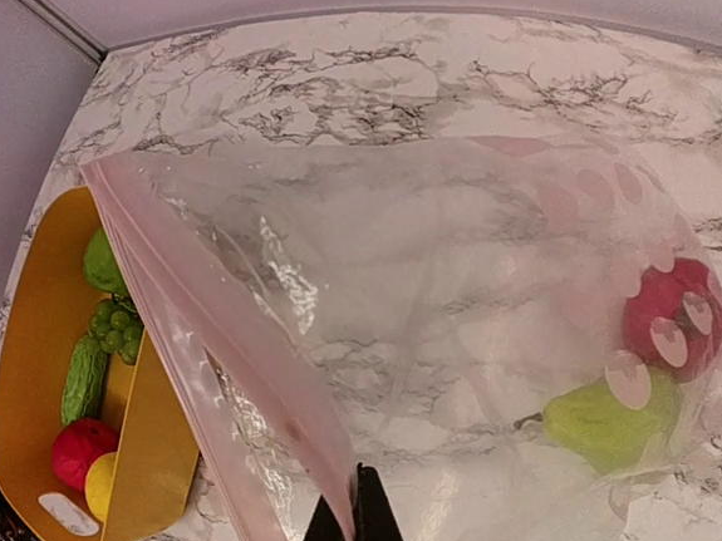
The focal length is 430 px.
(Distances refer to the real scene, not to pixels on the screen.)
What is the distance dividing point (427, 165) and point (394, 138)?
43mm

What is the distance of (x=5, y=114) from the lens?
52.9 centimetres

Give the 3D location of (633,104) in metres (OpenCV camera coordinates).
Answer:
(0.243, -0.146, 0.313)

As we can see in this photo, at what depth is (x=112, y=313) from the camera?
0.363 metres

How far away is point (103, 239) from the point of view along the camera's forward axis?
361 mm

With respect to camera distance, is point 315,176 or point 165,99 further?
point 165,99

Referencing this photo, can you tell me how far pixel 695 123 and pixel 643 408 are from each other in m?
0.249

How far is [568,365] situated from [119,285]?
0.386m

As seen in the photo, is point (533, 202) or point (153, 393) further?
point (533, 202)

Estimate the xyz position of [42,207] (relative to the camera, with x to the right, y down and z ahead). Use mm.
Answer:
(-506, -101, 553)

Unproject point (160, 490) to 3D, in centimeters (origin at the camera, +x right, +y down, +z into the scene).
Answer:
(-15.8, 17.6, 28.8)

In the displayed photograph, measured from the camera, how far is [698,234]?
0.270 meters

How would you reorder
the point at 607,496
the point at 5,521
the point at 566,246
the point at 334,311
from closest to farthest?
the point at 607,496 < the point at 566,246 < the point at 334,311 < the point at 5,521

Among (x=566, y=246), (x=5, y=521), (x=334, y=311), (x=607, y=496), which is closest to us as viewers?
(x=607, y=496)

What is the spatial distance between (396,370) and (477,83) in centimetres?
26.5

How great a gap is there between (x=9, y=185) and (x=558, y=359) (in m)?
0.822

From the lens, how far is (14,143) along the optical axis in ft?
1.825

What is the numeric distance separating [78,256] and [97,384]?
0.450 feet

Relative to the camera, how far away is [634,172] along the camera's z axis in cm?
29.9

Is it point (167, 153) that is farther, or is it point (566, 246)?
point (167, 153)

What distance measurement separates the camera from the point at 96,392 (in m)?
0.383

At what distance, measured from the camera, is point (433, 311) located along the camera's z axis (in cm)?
32.4

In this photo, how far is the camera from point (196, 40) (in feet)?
1.728
